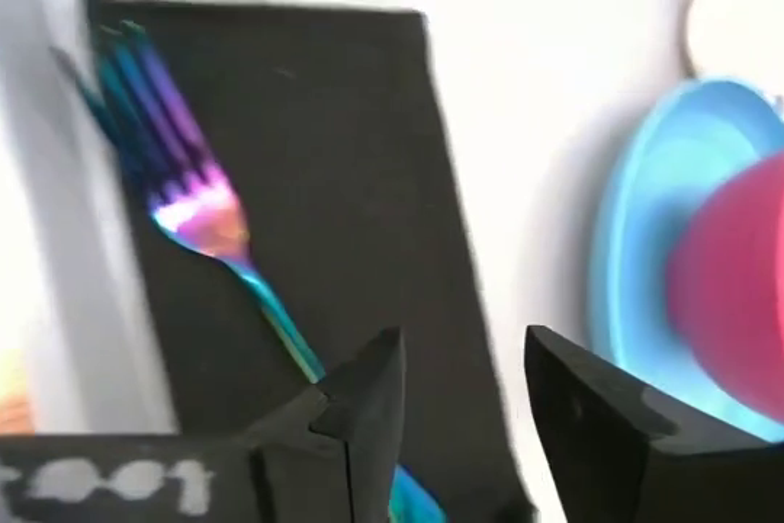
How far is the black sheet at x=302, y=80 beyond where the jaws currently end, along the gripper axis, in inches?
3.1 inches.
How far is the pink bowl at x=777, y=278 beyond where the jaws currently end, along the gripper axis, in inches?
3.2 inches.
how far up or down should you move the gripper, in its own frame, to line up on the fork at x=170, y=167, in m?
Up: 0.035 metres.
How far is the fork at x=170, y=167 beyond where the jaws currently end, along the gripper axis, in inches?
1.8 inches.
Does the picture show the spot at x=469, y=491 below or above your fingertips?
Below.
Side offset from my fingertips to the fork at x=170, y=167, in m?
Left: 0.088 metres.
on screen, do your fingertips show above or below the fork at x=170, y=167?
Below.
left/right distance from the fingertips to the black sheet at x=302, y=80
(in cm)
Left: 5.4 centimetres.
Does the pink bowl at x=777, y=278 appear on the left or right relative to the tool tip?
Right.
